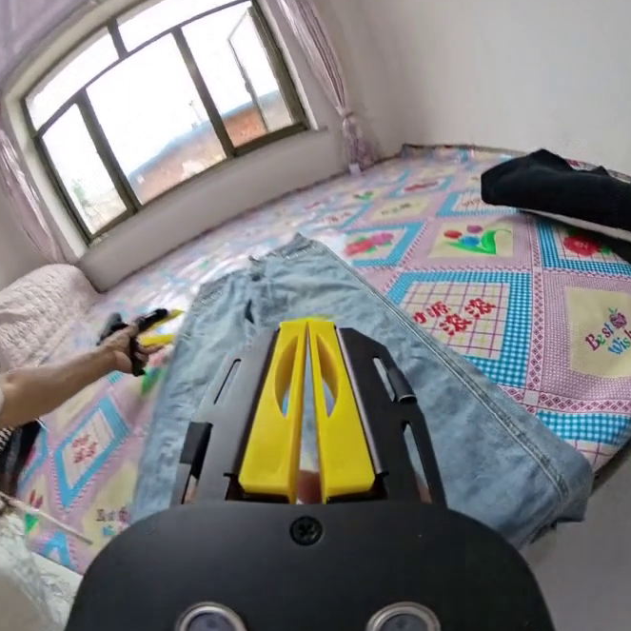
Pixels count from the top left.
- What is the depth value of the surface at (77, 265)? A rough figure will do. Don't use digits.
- Six feet.
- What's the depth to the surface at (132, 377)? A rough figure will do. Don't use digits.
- Two feet.
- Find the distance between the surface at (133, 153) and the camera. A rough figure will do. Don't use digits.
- Five feet.
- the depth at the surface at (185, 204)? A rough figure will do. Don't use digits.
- Six feet.
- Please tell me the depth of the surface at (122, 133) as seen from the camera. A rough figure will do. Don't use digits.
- Five feet.
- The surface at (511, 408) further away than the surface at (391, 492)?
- Yes.
